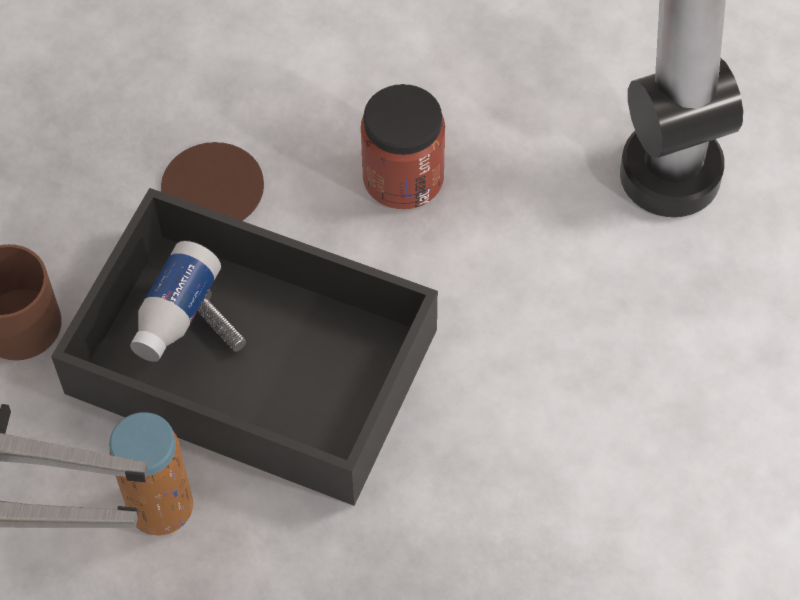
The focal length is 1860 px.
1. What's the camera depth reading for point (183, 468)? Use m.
It's about 1.62 m away.
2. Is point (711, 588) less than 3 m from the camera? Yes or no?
Yes
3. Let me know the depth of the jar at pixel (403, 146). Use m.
The jar at pixel (403, 146) sits about 1.77 m away.
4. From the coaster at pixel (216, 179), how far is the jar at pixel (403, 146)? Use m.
About 0.22 m, straight-line.
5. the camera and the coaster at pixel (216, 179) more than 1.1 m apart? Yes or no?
Yes
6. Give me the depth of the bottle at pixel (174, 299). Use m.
The bottle at pixel (174, 299) sits about 1.72 m away.
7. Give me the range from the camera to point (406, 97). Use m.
Somewhere near 1.80 m.
